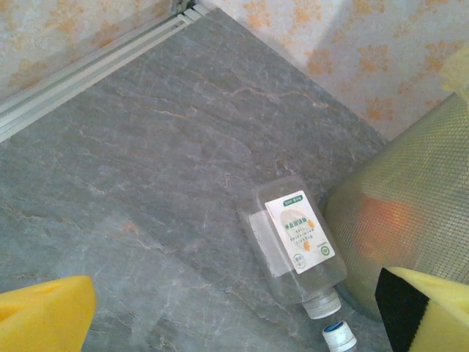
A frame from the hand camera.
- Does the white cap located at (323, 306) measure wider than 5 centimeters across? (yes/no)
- no
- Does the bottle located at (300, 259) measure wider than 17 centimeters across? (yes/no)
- no
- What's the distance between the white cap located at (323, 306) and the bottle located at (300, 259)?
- 5.6 centimeters
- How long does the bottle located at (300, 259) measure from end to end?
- 16.0 centimeters
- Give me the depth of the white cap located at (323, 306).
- 31.8 centimeters
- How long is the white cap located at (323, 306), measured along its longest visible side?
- 3.9 centimeters
